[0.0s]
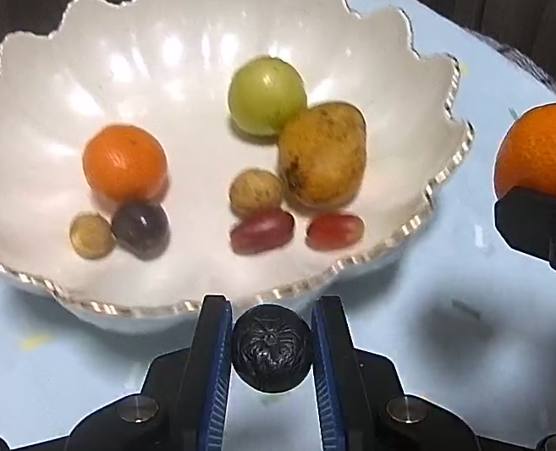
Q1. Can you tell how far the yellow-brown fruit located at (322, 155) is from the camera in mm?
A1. Approx. 257 millimetres.

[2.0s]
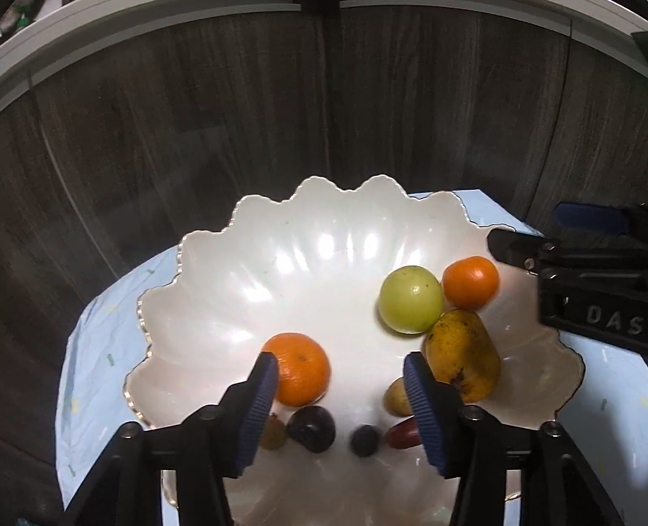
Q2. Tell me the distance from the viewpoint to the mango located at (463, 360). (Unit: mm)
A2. Approx. 149 millimetres.

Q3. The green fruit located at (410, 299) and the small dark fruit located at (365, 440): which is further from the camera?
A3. The green fruit.

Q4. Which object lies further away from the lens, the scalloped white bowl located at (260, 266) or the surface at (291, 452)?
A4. The scalloped white bowl located at (260, 266).

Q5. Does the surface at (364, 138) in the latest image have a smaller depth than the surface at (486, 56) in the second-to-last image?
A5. No.

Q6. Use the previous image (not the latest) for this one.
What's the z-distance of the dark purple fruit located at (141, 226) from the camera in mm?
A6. Approx. 247 millimetres.

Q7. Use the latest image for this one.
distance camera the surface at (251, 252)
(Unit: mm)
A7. Approx. 234 millimetres.

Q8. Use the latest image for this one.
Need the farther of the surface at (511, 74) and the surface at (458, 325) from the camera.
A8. The surface at (511, 74).

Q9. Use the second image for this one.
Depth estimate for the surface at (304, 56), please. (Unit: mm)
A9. Approx. 389 millimetres.

